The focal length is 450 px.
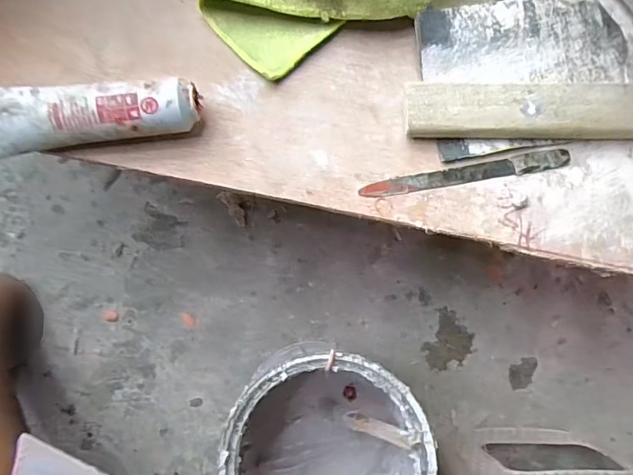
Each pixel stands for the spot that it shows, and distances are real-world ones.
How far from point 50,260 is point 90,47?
32.4cm

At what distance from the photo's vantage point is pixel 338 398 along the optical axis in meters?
0.518

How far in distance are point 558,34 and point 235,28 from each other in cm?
23.7

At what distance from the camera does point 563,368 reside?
56.2cm

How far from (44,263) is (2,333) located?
0.093 m

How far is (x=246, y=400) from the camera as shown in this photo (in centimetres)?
34.9

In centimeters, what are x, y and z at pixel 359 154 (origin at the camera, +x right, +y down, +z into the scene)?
(3.1, -6.0, 32.6)

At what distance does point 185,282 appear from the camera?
1.861 feet

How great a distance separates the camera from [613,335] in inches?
22.45

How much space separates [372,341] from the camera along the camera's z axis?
0.563 metres

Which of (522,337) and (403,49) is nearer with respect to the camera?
(403,49)

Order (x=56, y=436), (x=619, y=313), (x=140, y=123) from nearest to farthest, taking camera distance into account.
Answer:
(x=140, y=123) < (x=56, y=436) < (x=619, y=313)

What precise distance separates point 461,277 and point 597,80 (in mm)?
299

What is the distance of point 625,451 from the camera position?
21.31 inches

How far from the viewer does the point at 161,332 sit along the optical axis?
553 mm

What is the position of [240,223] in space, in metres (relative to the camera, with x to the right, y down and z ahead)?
(-0.098, -0.018, 0.576)

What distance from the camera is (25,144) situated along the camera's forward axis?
0.304 meters

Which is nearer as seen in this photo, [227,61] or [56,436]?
[227,61]

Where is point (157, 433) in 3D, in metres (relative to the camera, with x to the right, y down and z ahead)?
(-0.187, 0.231, 0.531)

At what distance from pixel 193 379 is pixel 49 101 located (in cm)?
36.6

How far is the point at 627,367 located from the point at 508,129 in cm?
42.9

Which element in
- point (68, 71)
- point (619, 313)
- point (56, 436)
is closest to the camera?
point (68, 71)

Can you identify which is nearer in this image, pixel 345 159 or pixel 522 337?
pixel 345 159
